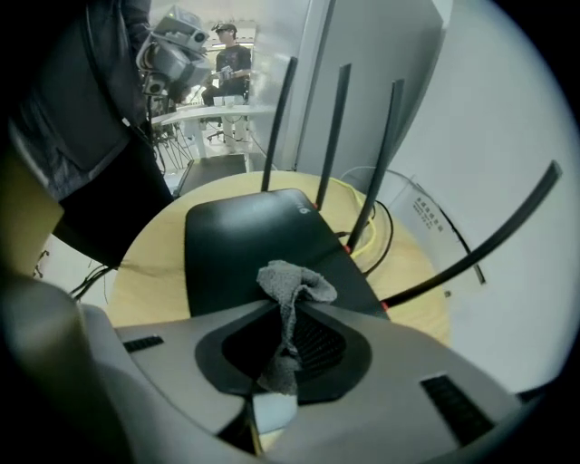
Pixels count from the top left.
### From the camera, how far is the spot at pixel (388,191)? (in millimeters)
380 millimeters

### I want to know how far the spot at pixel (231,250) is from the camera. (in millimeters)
133 millimeters

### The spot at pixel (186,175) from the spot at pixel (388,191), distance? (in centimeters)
96.4 centimeters

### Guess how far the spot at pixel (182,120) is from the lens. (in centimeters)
59.7 centimeters

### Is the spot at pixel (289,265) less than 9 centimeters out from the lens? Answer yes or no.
no

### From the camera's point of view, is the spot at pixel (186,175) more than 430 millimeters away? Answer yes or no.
yes

